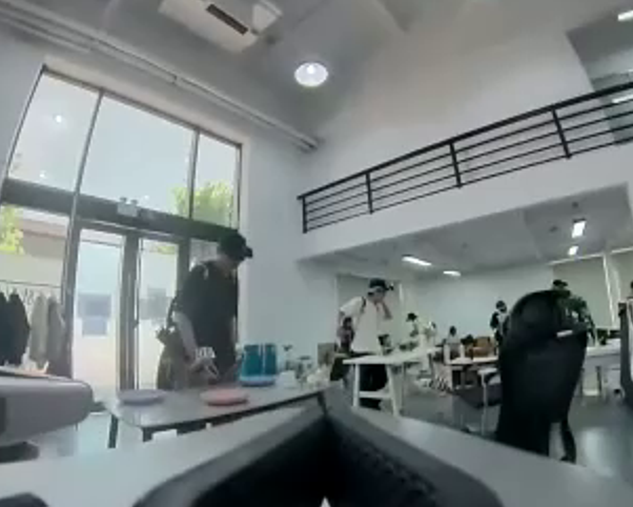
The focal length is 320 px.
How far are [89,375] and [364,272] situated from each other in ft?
18.992

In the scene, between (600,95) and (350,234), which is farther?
(350,234)

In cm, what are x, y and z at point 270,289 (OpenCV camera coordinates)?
(-80.5, 62.2, 547.9)

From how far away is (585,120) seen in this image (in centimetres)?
318.1

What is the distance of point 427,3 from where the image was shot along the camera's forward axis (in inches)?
174.14

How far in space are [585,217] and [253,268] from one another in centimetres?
554.9

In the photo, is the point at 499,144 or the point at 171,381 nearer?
the point at 171,381

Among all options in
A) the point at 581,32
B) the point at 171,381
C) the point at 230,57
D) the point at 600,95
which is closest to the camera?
the point at 171,381

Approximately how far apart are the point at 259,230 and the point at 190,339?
153.05 inches

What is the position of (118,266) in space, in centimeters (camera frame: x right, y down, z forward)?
(-266.6, 16.1, 392.1)

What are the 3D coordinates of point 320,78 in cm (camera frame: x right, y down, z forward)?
(5.5, -285.4, 483.7)

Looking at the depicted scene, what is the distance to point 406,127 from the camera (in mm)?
5063

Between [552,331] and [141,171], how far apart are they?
507.3 centimetres

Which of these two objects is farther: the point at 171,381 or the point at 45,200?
the point at 45,200

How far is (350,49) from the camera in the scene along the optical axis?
210.32 inches

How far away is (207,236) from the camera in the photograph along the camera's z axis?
198.24 inches

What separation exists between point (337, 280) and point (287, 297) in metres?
1.545

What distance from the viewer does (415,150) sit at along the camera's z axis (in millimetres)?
4881

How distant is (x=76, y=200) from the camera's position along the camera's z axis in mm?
3545

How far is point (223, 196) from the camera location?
217.03 inches

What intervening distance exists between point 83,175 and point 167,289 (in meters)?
1.963

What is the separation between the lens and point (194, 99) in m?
4.889

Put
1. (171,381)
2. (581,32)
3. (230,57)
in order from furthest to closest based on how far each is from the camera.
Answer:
(230,57) > (581,32) > (171,381)
